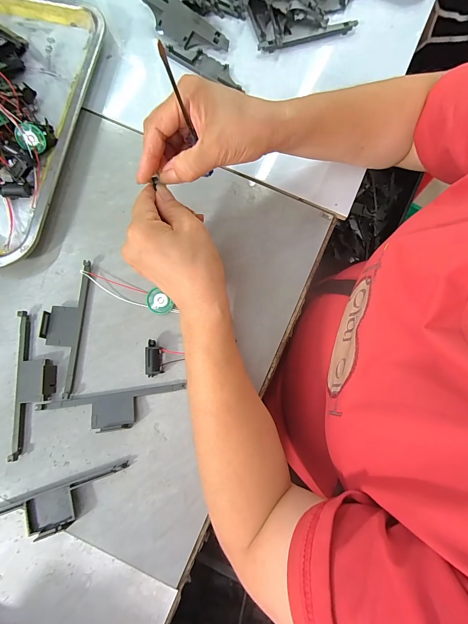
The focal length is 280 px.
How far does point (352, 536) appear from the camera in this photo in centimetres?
15.5

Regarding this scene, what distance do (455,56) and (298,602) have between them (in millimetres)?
1045

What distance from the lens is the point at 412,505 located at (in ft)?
0.470

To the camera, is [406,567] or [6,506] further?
[6,506]

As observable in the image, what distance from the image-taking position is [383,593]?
0.129 metres

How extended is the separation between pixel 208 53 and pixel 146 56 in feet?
0.261

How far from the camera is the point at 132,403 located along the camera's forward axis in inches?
10.94

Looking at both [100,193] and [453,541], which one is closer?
[453,541]

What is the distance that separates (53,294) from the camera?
30.3 centimetres

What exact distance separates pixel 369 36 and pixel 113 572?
2.242ft

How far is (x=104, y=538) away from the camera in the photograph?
0.849ft

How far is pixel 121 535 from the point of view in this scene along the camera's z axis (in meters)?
0.259

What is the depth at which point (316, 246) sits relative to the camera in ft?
1.060

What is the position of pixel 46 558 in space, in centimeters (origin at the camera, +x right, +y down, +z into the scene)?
(-16.9, 22.2, 25.7)

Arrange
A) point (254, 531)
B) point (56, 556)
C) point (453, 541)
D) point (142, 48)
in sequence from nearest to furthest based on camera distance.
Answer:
point (453, 541) → point (254, 531) → point (56, 556) → point (142, 48)

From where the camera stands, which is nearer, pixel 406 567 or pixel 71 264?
pixel 406 567

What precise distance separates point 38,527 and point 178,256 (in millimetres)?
268

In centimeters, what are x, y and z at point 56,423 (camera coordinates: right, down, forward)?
(-17.2, 10.9, 27.7)

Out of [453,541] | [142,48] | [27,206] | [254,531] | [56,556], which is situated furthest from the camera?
[142,48]

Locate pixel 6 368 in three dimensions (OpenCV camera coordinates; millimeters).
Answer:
(-230, 57, 287)

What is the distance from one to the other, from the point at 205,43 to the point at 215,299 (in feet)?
1.184

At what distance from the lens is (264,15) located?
0.375m

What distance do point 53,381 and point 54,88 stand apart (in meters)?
0.353
